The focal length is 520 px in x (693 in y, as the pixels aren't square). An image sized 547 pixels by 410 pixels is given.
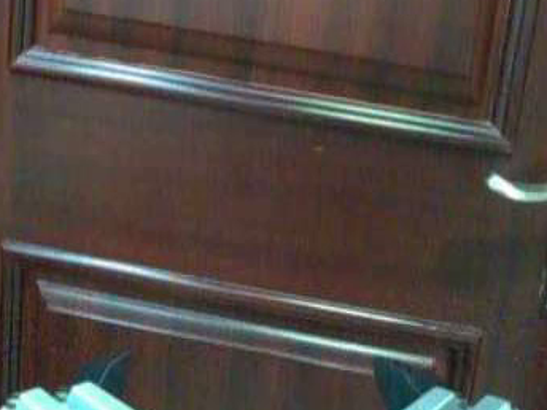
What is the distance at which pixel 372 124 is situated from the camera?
1.542 feet

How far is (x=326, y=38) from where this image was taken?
46.0 centimetres

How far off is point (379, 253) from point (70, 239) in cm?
29.0

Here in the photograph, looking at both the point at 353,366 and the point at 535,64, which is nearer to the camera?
the point at 535,64

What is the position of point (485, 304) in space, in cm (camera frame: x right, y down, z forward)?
(19.2, 6.8, 49.4)

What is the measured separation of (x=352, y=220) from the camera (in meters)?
0.482

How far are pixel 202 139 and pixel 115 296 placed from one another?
0.144 meters

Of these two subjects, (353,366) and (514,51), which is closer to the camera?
(514,51)

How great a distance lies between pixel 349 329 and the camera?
1.636 feet

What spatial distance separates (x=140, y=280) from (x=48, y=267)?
0.091 metres

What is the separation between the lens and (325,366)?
50.5 cm

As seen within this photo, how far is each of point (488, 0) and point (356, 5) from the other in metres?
0.110

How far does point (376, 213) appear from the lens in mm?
482

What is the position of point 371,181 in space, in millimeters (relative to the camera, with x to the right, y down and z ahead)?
(86, -16, 477)

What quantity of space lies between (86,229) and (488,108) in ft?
1.224

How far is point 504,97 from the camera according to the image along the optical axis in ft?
1.533

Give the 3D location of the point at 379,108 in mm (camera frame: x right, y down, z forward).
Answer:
(92, -64, 468)

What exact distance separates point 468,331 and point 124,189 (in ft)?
1.093

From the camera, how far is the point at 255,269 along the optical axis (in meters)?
0.489

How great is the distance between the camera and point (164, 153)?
1.549ft
